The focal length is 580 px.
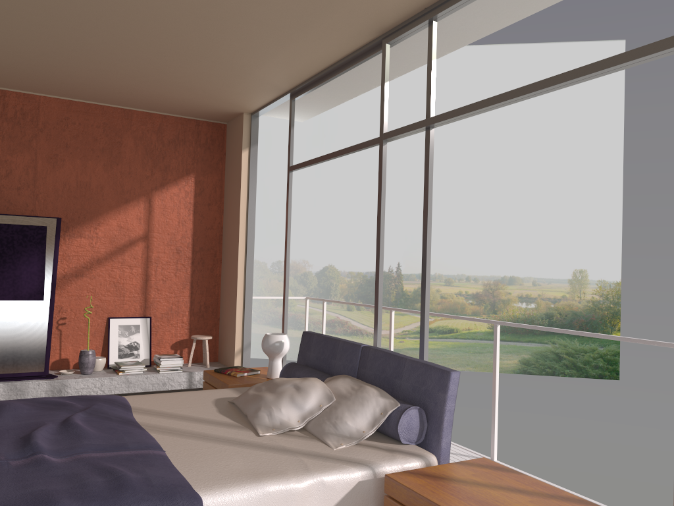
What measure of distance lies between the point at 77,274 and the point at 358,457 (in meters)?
4.67

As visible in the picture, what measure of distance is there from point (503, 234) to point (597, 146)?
4.74 meters

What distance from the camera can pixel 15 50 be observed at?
486cm

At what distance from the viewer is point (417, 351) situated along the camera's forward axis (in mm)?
22854

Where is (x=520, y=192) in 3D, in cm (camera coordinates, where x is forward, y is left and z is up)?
(2238, -705, 233)

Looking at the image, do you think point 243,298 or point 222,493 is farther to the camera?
point 243,298

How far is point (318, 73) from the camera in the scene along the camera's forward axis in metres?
5.19

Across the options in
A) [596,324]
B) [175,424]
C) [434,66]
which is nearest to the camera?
[175,424]

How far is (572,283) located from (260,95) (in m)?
18.9

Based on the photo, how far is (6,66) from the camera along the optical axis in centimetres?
526

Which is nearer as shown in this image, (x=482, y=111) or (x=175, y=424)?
(x=175, y=424)

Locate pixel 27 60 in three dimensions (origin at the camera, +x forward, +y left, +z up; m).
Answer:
(5.09, 2.70, 1.68)

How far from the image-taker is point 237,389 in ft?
13.3

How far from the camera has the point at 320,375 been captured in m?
3.72

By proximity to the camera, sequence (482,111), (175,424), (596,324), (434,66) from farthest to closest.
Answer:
(596,324)
(434,66)
(482,111)
(175,424)

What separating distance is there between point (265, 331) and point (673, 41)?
22.4m

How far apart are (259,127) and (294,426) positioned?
2235 centimetres

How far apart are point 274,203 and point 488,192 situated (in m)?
8.58

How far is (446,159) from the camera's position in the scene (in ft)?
75.2

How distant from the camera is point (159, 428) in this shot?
9.93 feet

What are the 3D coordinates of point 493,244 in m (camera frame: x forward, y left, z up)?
(22.49, -6.02, 0.34)

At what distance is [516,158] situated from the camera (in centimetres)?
2245

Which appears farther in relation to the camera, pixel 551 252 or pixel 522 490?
pixel 551 252
